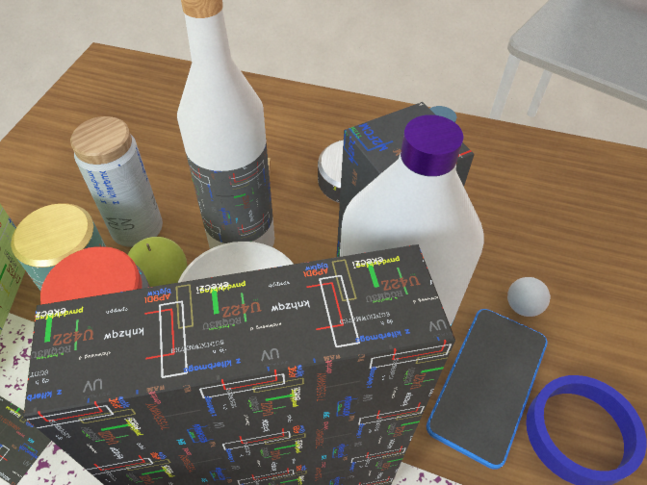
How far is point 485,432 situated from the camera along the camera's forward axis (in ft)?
1.645

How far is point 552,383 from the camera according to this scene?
0.514m

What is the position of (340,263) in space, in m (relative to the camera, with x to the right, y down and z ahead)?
(0.008, 0.010, 0.281)

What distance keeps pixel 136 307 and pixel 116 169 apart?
0.304 m

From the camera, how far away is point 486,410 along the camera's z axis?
0.514 m

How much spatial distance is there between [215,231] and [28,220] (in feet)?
0.575

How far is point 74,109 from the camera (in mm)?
770

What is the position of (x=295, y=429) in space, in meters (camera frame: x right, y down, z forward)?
(-0.016, 0.105, 0.311)

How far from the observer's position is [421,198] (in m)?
0.303

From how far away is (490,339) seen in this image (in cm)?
55.7

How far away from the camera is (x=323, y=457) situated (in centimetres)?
36.5

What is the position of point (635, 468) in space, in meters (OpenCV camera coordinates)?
(0.257, 0.186, 0.471)

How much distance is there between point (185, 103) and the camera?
463mm

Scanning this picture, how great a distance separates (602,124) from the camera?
6.003 ft
